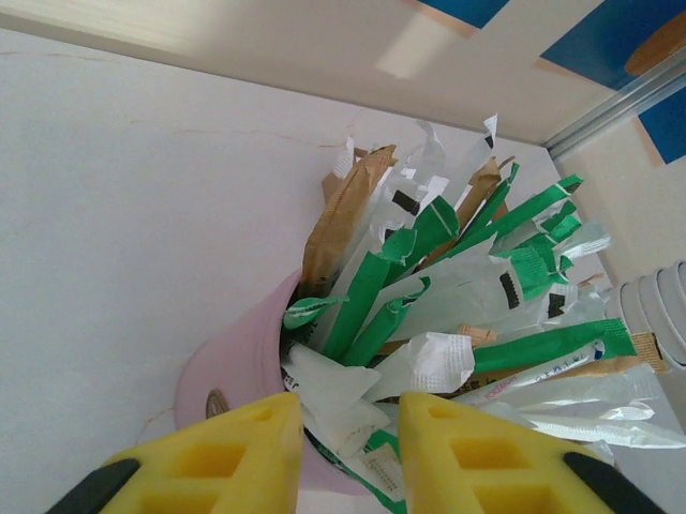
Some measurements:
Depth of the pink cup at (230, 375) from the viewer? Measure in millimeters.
Approximately 183mm.
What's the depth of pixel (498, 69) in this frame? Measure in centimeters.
Approximately 54.2cm.
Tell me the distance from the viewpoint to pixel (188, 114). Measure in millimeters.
Approximately 359mm.
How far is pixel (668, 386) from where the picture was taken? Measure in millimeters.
Approximately 672mm.
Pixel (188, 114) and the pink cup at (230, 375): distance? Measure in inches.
Approximately 10.3in.
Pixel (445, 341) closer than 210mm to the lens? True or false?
True.
